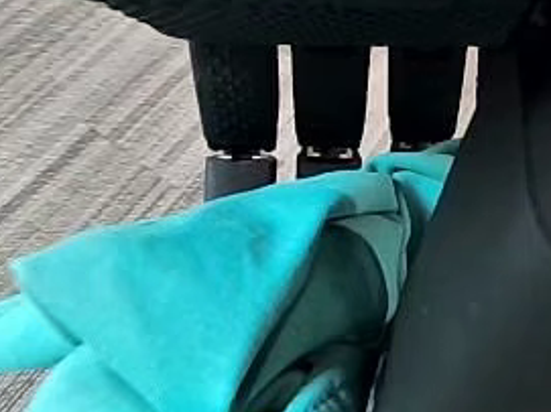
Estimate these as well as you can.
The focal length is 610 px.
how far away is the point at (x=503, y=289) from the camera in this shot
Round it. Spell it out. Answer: six centimetres
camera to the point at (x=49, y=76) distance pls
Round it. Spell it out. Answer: sixty-nine centimetres
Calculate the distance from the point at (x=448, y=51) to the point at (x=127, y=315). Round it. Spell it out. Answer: seven centimetres
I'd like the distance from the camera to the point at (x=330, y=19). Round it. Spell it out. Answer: seven centimetres
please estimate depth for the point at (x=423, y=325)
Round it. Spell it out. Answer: eight centimetres
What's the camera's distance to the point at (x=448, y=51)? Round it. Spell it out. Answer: eleven centimetres
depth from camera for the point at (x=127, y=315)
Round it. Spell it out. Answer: ten centimetres
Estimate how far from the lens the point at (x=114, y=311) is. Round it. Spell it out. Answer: ten centimetres
